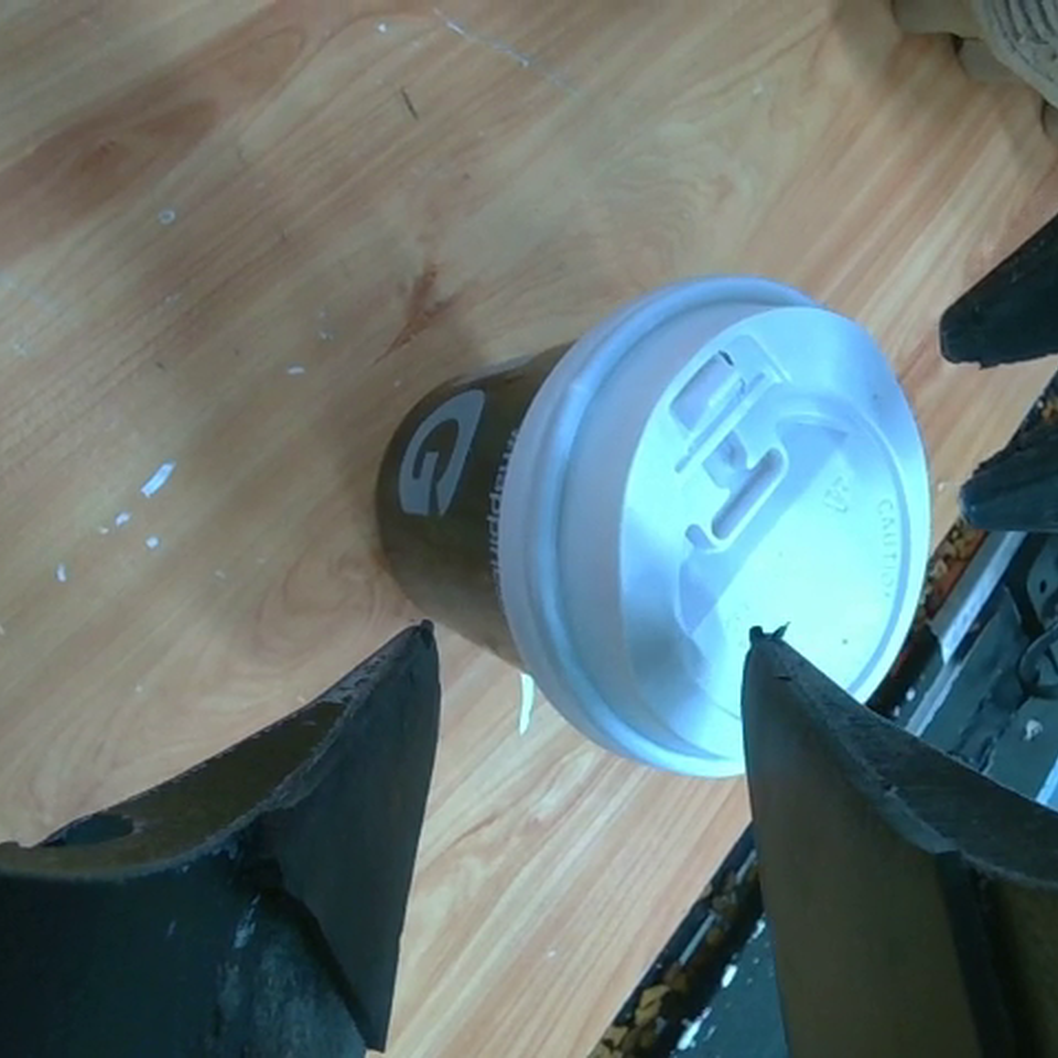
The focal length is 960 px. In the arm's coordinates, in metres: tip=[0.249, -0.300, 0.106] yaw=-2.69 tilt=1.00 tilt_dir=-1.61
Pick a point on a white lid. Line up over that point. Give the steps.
White lid: at (715, 516)
Where the gripper would land: (590, 649)
Gap right in the image ≈ 0.020 m
Gap up in the image ≈ 0.020 m
Image right, in the arm's axes = (cos(yaw), sin(yaw)) = (cos(-2.69), sin(-2.69)) = (-0.900, -0.436)
Image up, in the arm's axes = (-sin(yaw), cos(yaw)) = (0.436, -0.900)
Move = gap right · image right + gap up · image up = 0.020 · (-0.900, -0.436) + 0.020 · (0.436, -0.900) = (-0.009, -0.027) m
New position = tip + move = (0.249, -0.300) + (-0.009, -0.027) = (0.240, -0.327) m
Length of the move = √((-0.009)² + (-0.027)²) = 0.028 m
Lined up before moving (within 0.02 m)? 0.028 ≥ 0.02, so no
